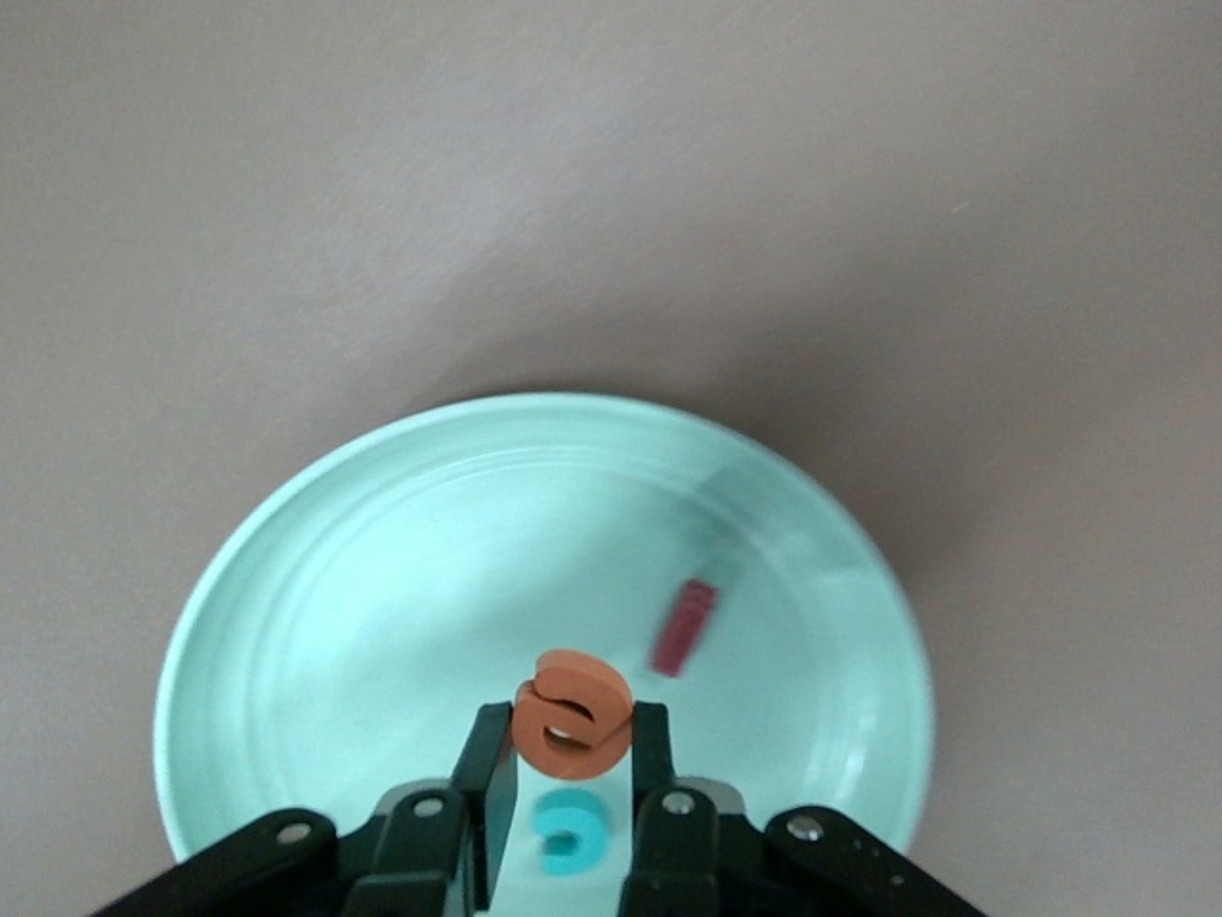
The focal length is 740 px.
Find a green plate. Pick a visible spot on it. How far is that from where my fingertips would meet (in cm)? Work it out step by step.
Where the fingertips would meet: at (570, 746), depth ~ 16.4 cm
Green plate: at (485, 533), depth ~ 19.5 cm
Ahead = object depth - fingertip depth = 19.5 - 16.4 = 3.1 cm
Right of the fingertips ~ -2.4 cm
Down from the fingertips ~ -4.5 cm
Straight-line distance = sqrt(ahead**2 + right**2 + down**2) = sqrt(3.1**2 + (-2.4)**2 + (-4.5)**2) = 6.0 cm
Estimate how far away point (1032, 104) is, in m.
0.19
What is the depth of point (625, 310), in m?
0.19
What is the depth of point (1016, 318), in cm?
19.8
